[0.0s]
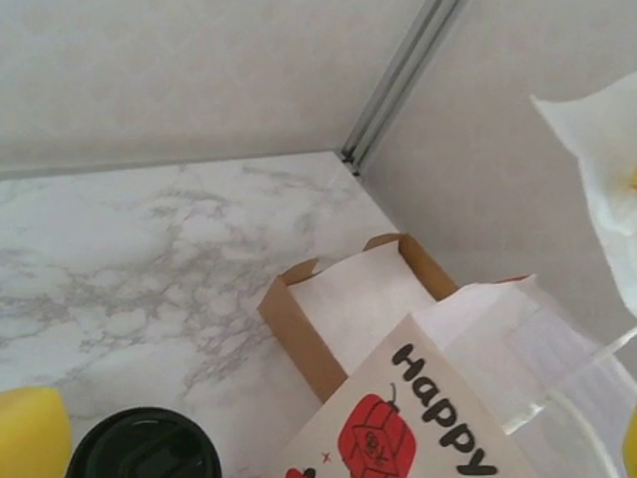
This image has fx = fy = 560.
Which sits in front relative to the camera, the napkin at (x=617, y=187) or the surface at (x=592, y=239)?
the napkin at (x=617, y=187)
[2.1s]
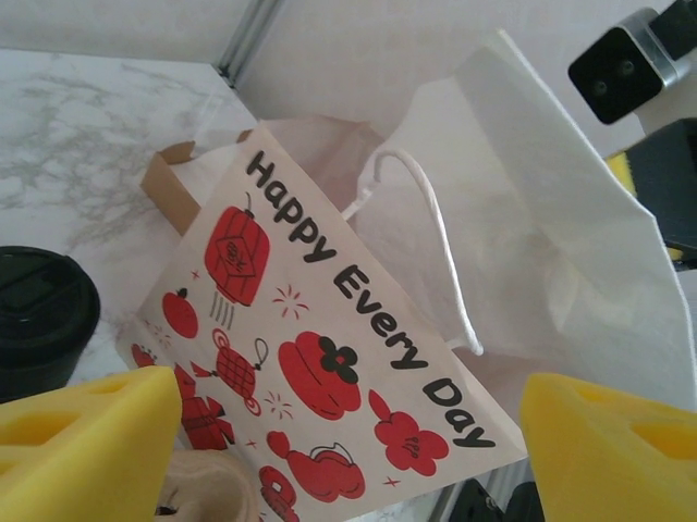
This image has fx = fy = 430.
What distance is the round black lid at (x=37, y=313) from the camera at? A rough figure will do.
approximately 255 millimetres
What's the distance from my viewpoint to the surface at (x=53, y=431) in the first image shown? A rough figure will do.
approximately 92 millimetres
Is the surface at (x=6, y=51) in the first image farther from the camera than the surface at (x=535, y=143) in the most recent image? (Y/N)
Y
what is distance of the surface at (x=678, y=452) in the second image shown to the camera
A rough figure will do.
approximately 69 millimetres
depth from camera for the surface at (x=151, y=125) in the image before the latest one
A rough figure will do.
approximately 628 millimetres
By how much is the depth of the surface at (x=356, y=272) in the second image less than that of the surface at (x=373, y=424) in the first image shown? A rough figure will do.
67 millimetres
